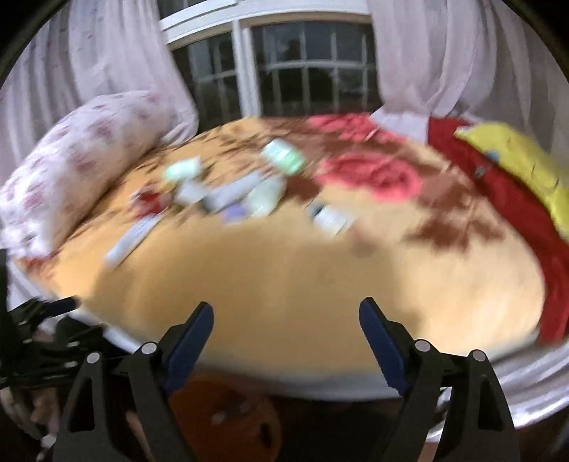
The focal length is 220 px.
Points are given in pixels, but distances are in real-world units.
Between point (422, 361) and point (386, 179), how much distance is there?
0.371 metres

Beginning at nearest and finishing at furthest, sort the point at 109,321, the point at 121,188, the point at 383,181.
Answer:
the point at 109,321
the point at 383,181
the point at 121,188

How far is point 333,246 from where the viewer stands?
22.8cm

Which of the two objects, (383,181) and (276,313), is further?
(383,181)

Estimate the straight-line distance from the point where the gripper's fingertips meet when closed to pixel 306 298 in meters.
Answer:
0.057

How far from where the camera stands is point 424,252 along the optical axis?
0.200m

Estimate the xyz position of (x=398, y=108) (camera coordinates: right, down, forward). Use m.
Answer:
(0.330, -0.408, 0.490)

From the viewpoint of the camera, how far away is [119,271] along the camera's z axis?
0.224m

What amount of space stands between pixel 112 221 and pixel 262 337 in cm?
38.2

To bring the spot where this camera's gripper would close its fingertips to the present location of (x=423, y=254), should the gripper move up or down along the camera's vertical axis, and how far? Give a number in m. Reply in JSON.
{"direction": "up", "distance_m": 0.028}

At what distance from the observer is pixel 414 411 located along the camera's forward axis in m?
0.041

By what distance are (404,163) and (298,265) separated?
1.226 feet

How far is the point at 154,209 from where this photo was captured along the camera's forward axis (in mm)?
325

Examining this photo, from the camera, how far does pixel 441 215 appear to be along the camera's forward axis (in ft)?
0.937

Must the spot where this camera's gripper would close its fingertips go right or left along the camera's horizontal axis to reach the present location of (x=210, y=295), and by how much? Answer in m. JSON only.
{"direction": "left", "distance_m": 0.071}

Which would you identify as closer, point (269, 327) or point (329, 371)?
point (329, 371)

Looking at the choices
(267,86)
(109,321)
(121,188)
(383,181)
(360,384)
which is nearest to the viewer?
(360,384)

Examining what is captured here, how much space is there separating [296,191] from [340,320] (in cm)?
24.7

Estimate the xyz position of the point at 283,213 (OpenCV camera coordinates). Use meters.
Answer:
(-0.005, -0.048, 0.316)

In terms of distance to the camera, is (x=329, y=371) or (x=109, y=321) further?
(x=109, y=321)

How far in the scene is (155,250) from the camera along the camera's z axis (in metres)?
0.245

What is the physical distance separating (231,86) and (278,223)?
0.733 metres

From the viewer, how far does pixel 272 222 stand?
291mm

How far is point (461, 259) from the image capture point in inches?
7.23

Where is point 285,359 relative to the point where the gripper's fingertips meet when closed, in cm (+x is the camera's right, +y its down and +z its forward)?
(-0.2, 5.4, 3.0)

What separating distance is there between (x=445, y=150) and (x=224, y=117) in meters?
0.808

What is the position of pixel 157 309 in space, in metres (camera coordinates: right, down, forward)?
(-0.130, 0.064, 0.186)
